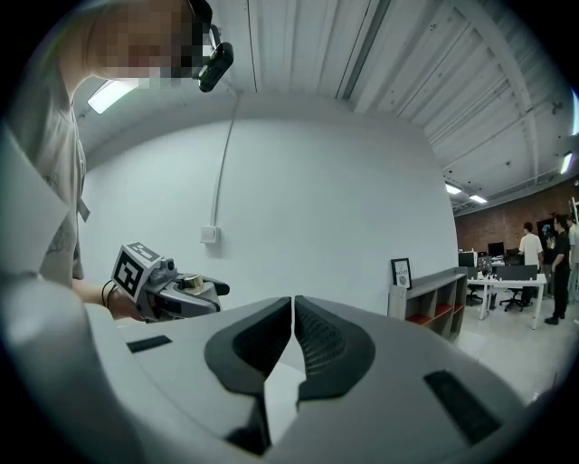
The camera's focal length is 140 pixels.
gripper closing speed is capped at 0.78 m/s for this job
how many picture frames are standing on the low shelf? there is one picture frame on the shelf.
Give me the direct distance from the spot located at (190, 282) to pixel (337, 190). In centimeters, please. About 78.1 centimeters
Depth of the spot located at (190, 282) from the viewer? In centimeters, please. About 21.8 centimeters
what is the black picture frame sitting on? the low grey shelf
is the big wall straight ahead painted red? no, it's white
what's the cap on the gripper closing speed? the gripper closing speed is capped at 0.78 m/s.
